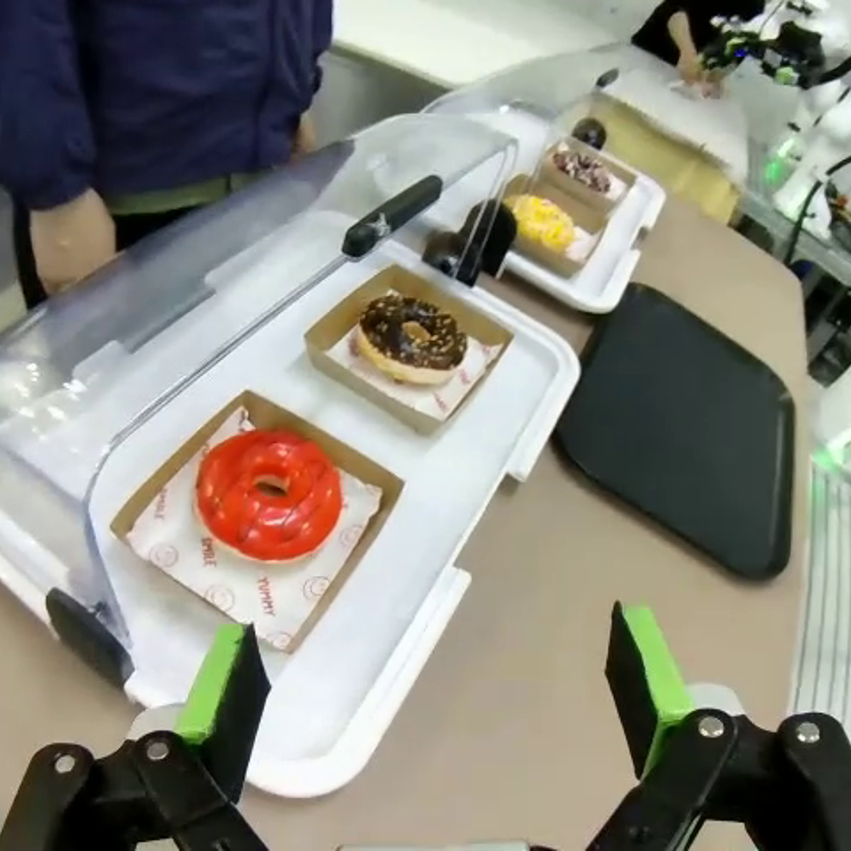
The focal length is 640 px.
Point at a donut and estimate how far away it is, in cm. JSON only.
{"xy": [270, 500], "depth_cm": 38.2}
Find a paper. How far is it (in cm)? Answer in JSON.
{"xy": [273, 598], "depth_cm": 37.9}
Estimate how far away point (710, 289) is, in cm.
80.6
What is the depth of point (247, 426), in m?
0.437
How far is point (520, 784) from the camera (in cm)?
35.1
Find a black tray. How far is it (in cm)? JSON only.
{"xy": [676, 421], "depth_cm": 59.7}
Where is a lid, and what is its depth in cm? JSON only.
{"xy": [80, 373], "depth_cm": 24.1}
